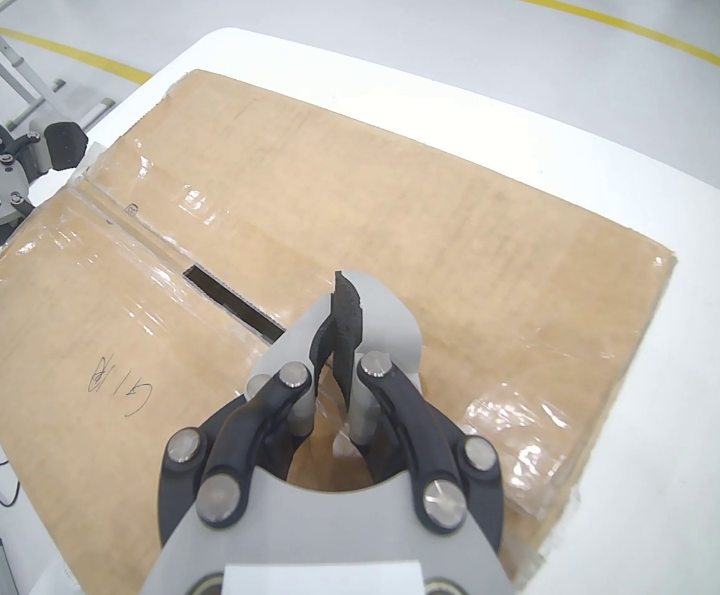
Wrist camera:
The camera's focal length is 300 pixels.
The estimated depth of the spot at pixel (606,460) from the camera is 9 inches.
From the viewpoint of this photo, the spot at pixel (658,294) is 4 inches away.
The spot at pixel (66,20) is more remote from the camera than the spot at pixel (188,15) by 14 inches.
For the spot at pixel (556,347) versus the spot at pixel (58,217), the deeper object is the spot at pixel (58,217).
